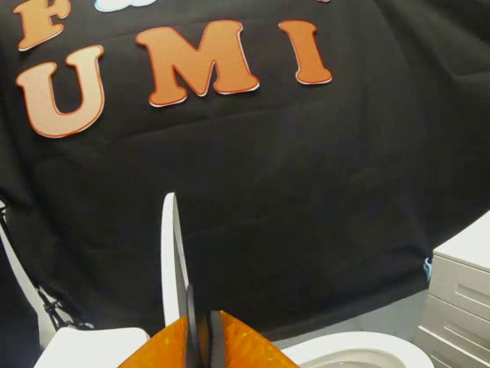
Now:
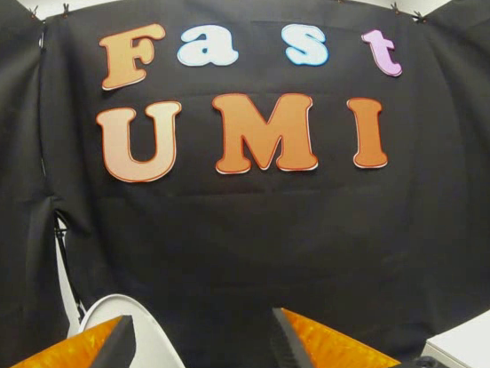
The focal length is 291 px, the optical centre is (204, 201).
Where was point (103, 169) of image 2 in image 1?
[30, 130]
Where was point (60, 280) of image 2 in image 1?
[12, 265]
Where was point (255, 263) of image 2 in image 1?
[214, 201]
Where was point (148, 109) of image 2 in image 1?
[69, 58]
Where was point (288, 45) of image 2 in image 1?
out of view
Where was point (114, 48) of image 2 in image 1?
[29, 11]
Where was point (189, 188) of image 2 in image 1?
[125, 130]
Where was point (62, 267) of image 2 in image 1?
[10, 249]
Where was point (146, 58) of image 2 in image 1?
[63, 13]
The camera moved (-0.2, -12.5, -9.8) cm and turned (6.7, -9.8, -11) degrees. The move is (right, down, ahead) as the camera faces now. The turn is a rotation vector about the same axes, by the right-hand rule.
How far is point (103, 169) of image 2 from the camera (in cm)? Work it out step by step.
Same point in image 1: (30, 130)
Lens distortion: too large to triangulate
Estimated depth ≈ 105.4 cm
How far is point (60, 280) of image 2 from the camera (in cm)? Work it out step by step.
Same point in image 1: (12, 265)
Lens distortion: too large to triangulate
Estimated depth ≈ 104.8 cm
